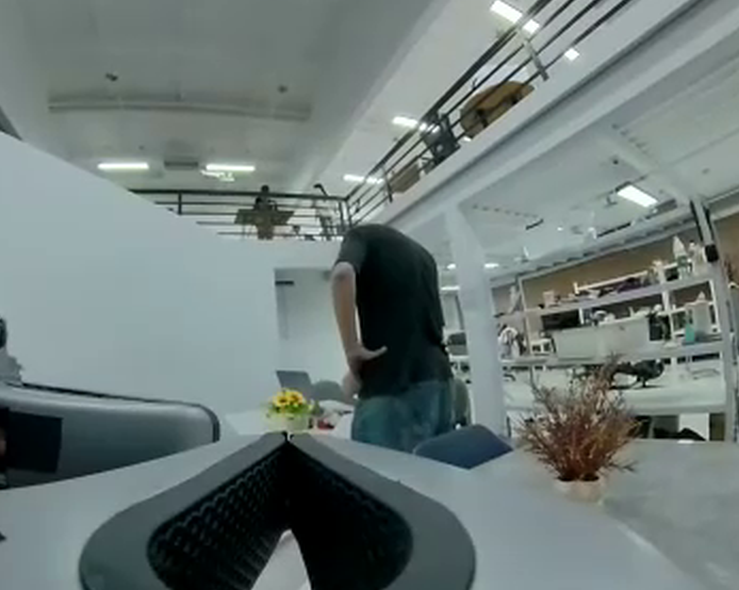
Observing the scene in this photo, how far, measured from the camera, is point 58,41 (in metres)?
2.519

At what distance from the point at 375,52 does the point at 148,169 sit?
519.6 centimetres

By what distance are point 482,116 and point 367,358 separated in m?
3.302

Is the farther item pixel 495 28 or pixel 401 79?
pixel 401 79

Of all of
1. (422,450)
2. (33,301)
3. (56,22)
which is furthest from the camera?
(56,22)

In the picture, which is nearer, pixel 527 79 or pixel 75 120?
pixel 527 79

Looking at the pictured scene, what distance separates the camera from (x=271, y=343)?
318.2 centimetres

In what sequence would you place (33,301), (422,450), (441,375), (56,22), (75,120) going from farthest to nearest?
1. (75,120)
2. (56,22)
3. (33,301)
4. (441,375)
5. (422,450)

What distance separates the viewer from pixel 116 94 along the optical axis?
3.829m

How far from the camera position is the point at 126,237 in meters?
2.312

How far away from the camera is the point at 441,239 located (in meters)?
4.248

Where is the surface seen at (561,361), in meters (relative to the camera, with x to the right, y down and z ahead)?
(1.497, 0.508, 2.432)

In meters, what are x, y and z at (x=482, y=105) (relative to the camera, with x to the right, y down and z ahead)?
(1.278, -1.968, 3.159)

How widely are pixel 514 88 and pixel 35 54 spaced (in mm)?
6680

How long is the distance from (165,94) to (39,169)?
11.442 ft

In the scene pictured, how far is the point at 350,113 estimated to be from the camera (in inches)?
197.61

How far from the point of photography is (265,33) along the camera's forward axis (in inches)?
146.77

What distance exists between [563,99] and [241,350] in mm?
3488

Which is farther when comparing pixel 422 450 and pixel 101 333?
pixel 101 333

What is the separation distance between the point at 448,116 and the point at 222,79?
3722mm

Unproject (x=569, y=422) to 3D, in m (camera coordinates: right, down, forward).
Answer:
(0.333, 0.205, 0.495)

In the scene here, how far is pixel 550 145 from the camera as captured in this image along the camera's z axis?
2319 millimetres

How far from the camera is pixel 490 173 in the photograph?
2875 mm
